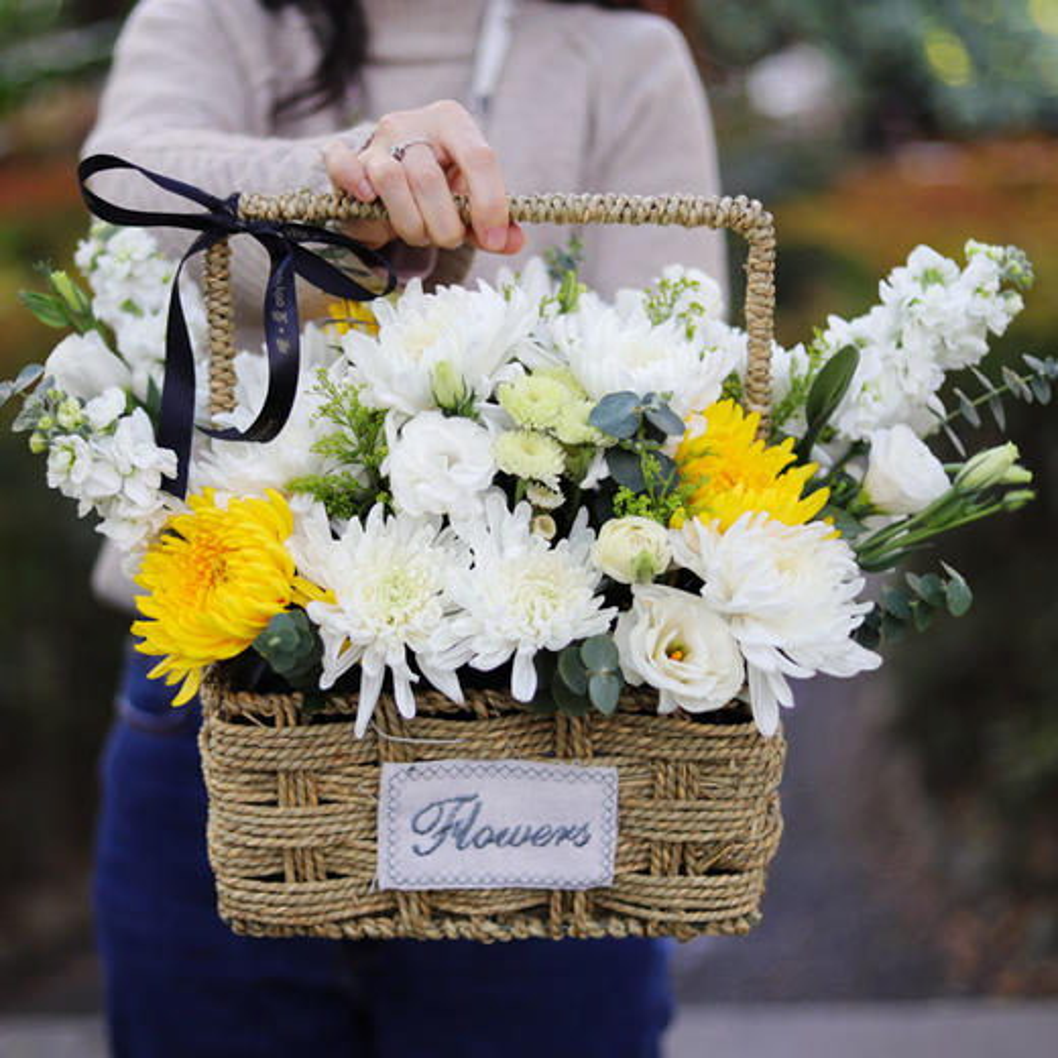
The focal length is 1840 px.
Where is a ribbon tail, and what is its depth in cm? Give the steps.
Position in the image: (180, 381)
Edge pixels: (173, 495), (196, 239)
Apparent size = √((196 − 173)² + (495 − 239)²) = 257 px
Physical size ≈ 12.3 cm
Distance from the camera = focal length × physical size ÷ apparent size = 1840 × 12.3 ÷ 257 = 88.1 cm
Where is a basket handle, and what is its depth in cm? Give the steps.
Position in the image: (523, 212)
Edge pixels: (206, 265), (772, 253)
Apparent size = √((772 − 206)² + (265 − 253)²) = 566 px
Physical size ≈ 26.8 cm
Distance from the camera = focal length × physical size ÷ apparent size = 1840 × 26.8 ÷ 566 = 87.1 cm
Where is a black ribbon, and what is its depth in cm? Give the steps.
Position in the image: (277, 302)
Edge pixels: (200, 188), (265, 440)
Apparent size = √((265 − 200)² + (440 − 188)²) = 260 px
Physical size ≈ 12.5 cm
Distance from the camera = focal length × physical size ÷ apparent size = 1840 × 12.5 ÷ 260 = 88.5 cm
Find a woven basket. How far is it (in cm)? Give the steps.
Position in the image: (334, 774)
Edge pixels: (432, 938), (633, 200)
Apparent size = √((633 − 432)² + (938 − 200)²) = 765 px
Physical size ≈ 36.2 cm
Distance from the camera = focal length × physical size ÷ apparent size = 1840 × 36.2 ÷ 765 = 87.1 cm
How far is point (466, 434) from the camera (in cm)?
83.1
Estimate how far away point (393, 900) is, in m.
0.885
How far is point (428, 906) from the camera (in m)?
0.885
